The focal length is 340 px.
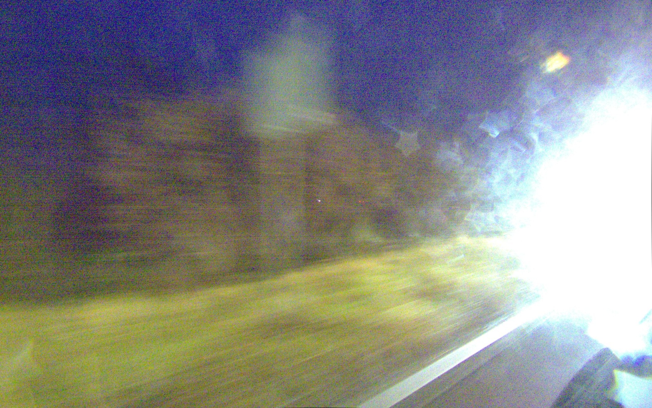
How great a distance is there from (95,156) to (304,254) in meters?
5.55

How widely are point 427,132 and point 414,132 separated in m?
0.51

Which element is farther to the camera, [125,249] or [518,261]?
[518,261]

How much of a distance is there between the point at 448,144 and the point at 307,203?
22.0 feet

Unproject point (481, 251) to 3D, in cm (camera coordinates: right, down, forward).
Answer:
(382, 117, 806)

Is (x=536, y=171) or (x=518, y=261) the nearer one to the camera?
(x=518, y=261)

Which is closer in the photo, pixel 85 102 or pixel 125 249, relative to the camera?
pixel 125 249

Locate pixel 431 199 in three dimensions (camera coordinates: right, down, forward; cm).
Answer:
(432, -2, 1322)

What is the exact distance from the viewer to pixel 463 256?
7257 millimetres

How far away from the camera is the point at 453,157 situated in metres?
13.2

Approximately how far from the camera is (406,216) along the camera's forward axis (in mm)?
14695

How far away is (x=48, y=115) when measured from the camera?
6.10 m

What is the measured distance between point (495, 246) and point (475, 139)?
836 cm

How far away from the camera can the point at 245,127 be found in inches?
316

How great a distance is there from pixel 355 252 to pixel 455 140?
6000mm

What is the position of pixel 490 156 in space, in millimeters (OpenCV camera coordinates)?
(6584, -1635, 13143)

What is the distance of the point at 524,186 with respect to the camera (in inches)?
2938

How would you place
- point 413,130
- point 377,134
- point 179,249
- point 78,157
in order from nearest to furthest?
point 179,249 → point 78,157 → point 377,134 → point 413,130

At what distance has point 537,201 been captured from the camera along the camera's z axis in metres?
67.2

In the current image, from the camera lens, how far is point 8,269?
15.7 feet

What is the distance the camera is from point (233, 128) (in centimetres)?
963

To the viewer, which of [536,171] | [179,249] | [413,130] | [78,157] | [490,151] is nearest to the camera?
[179,249]

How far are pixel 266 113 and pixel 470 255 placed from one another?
5.72 metres
